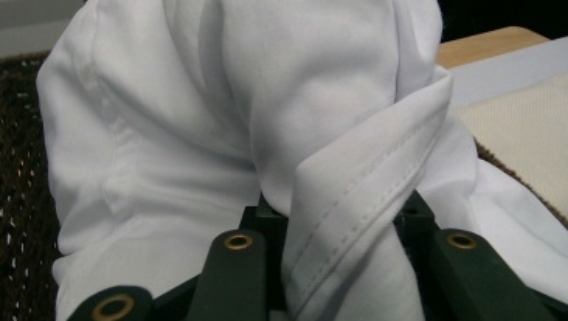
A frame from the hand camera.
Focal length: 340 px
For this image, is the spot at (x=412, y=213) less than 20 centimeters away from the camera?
yes
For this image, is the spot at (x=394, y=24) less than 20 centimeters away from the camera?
yes
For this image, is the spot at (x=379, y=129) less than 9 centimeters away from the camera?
yes
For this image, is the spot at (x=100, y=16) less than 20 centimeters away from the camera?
yes
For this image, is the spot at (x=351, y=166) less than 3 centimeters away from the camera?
no
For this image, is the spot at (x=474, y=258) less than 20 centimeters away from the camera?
yes
